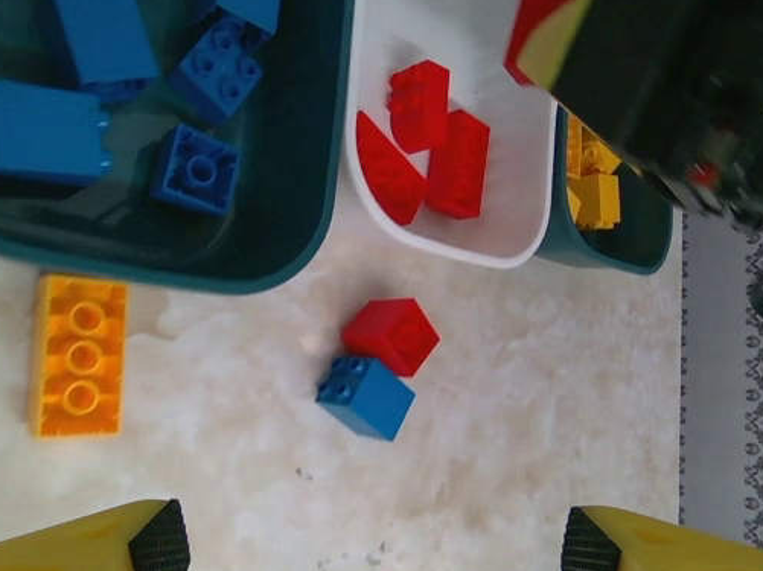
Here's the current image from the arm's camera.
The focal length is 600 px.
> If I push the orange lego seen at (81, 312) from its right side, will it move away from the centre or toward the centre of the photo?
Away from the centre.
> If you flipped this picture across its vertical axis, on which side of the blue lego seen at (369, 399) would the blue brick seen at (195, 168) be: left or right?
Right.
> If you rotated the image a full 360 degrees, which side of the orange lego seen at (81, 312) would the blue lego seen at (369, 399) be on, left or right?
Right.
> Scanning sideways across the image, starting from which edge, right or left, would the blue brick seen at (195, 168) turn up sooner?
Left.
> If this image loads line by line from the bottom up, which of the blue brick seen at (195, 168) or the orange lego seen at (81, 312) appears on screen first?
The orange lego.
